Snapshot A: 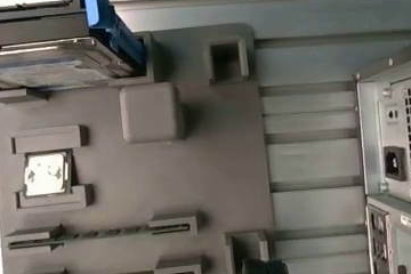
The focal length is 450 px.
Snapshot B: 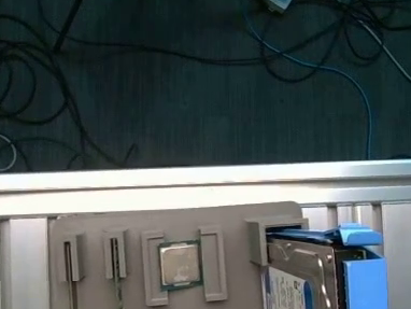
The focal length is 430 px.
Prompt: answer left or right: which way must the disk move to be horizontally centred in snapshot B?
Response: Left.

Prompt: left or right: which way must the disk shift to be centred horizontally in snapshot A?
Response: Right.

